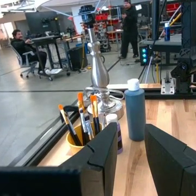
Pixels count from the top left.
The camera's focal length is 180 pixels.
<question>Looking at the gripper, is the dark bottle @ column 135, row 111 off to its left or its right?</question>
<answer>right</answer>
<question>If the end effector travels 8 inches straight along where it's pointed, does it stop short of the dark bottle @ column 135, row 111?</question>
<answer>Yes</answer>
